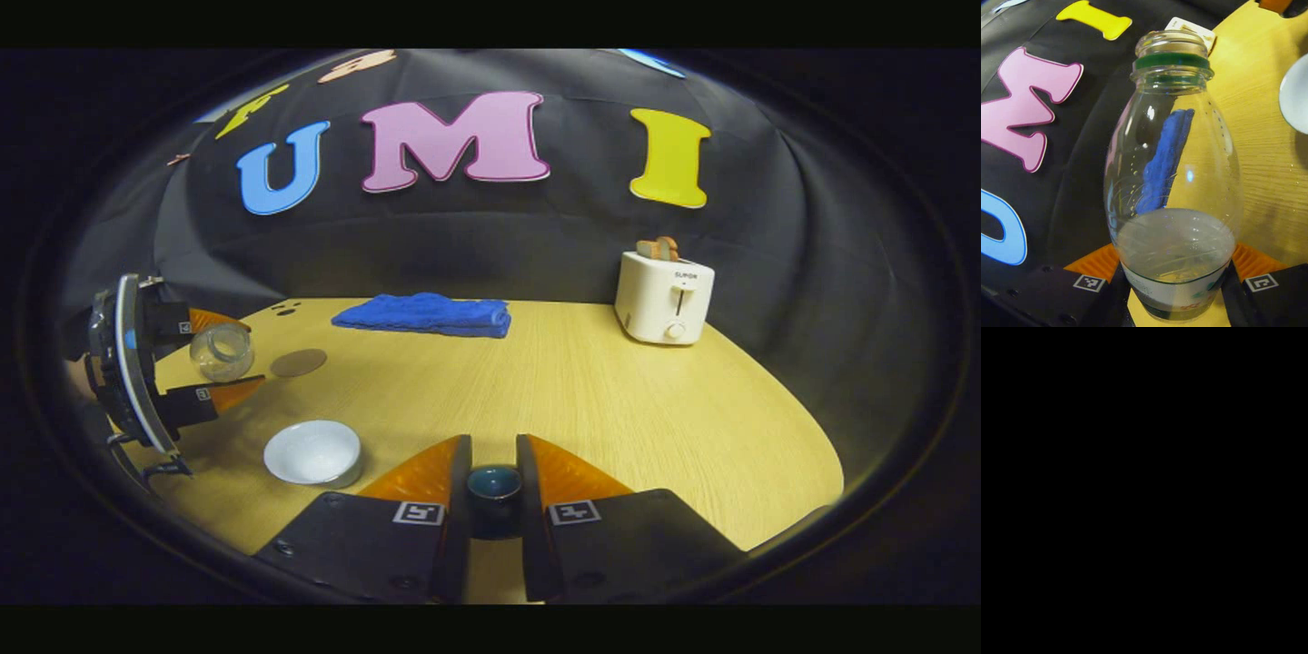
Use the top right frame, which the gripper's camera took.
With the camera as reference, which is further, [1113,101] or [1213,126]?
[1113,101]

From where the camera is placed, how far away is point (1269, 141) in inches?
6.79

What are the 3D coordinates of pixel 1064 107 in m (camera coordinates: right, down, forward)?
(-0.233, -0.173, 0.456)

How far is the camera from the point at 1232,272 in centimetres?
7.6

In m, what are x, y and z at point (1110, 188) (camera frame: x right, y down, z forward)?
(-0.017, 0.013, 0.084)

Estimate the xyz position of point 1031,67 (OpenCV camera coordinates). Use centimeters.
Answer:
(-36.7, -31.9, 40.0)

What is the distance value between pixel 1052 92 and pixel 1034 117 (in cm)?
9.5

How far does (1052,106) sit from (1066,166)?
0.643 ft

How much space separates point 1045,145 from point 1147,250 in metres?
0.466

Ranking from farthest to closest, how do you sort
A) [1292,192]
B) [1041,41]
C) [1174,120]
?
[1041,41], [1292,192], [1174,120]

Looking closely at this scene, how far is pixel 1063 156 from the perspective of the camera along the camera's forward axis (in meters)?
0.465

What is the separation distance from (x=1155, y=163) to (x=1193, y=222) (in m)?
0.033

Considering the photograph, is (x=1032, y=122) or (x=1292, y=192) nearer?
(x=1292, y=192)

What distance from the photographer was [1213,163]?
7.1cm

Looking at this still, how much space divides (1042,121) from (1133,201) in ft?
1.568

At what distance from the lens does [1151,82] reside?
0.075 m

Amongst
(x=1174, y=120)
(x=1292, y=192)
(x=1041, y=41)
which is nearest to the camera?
(x=1174, y=120)

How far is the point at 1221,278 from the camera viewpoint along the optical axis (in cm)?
7.8

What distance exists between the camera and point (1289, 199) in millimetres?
132

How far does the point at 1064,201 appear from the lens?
472mm

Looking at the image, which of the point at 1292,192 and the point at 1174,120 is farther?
the point at 1292,192

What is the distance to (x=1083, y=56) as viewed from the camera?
1.510 ft

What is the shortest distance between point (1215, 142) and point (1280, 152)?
5.55 inches
